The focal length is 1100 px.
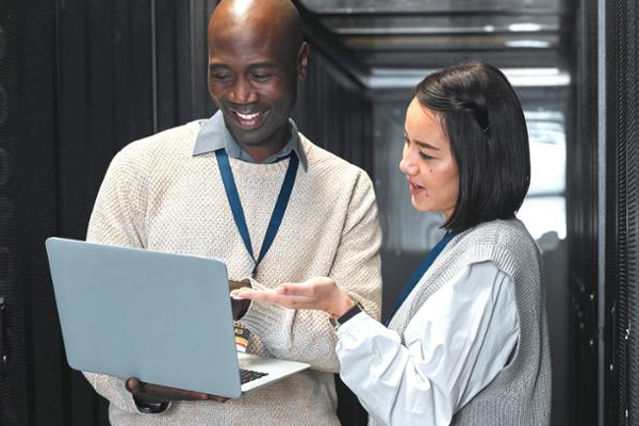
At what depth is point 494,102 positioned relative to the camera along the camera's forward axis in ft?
6.12

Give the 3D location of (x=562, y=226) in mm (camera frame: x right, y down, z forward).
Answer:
(1718, 94, 7745)

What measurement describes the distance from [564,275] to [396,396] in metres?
6.19

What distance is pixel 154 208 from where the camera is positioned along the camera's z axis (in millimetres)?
2208

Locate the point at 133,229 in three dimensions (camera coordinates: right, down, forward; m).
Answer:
(-0.37, 0.03, 2.19)

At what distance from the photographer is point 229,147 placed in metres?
2.23

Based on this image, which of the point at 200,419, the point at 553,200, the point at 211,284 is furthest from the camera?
the point at 553,200

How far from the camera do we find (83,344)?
1.98 m

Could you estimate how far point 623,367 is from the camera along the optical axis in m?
2.17

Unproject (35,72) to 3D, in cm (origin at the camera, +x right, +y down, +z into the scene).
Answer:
(-77, -38, 302)

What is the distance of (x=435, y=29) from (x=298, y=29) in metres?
5.10

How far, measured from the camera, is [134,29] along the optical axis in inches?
152

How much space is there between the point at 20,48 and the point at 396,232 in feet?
17.5

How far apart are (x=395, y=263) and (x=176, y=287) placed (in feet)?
20.6

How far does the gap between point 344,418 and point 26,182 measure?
4.10m

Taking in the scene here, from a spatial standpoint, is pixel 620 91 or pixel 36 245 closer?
pixel 620 91

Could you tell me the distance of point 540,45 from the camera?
758 cm

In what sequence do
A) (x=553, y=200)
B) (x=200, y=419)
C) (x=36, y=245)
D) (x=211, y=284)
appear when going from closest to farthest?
1. (x=211, y=284)
2. (x=200, y=419)
3. (x=36, y=245)
4. (x=553, y=200)

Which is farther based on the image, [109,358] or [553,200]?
[553,200]

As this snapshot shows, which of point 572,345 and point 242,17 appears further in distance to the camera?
point 572,345

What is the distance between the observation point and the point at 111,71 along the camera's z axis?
3.62 m

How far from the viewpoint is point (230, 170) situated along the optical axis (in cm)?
222

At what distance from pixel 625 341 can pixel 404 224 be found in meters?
5.93
